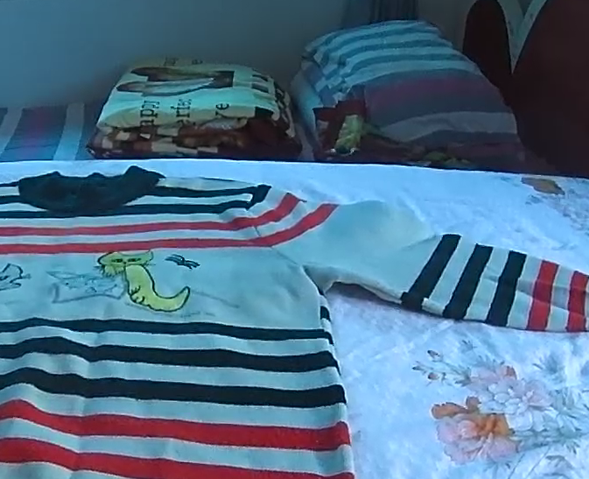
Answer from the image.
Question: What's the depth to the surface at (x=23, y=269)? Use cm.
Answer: It's 53.3 centimetres away.

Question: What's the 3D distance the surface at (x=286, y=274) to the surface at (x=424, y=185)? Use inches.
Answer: It's about 13.2 inches.

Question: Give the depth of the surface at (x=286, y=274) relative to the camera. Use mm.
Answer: Estimated at 549 millimetres.

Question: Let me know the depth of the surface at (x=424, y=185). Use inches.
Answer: Maybe 32.3 inches.

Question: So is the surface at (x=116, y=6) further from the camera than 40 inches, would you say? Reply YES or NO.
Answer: YES

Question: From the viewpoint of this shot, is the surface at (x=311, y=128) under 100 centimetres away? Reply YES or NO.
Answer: NO

